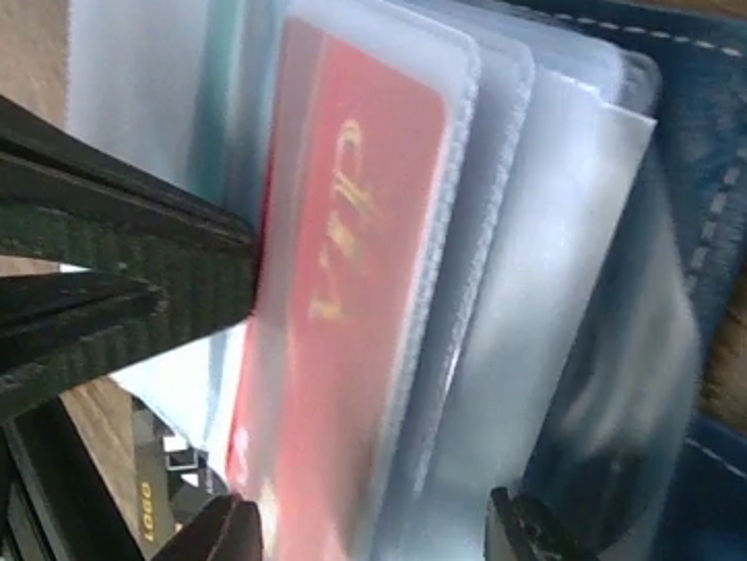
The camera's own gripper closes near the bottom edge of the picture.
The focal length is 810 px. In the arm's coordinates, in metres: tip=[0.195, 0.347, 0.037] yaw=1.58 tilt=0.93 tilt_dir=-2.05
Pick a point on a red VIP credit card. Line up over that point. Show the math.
Red VIP credit card: pixel (329, 364)
Spot straight below the gripper: (418, 526)
Error right in the image ≈ -0.016 m
Error up in the image ≈ 0.018 m
Image right, in the arm's axes = (cos(yaw), sin(yaw)) = (cos(1.58), sin(1.58)) = (-0.009, 1.000)
Image up, in the arm's axes = (-sin(yaw), cos(yaw)) = (-1.000, -0.009)
Move = error right × image right + error up × image up = -0.016 × (-0.009, 1.000) + 0.018 × (-1.000, -0.009) = (-0.018, -0.016) m
Target = tip + move = (0.195, 0.347) + (-0.018, -0.016) = (0.177, 0.331) m
Distance to move = √((-0.018)² + (-0.016)²) = 0.024 m
Lined up already (within 0.02 m)? 0.024 ≥ 0.02, so no
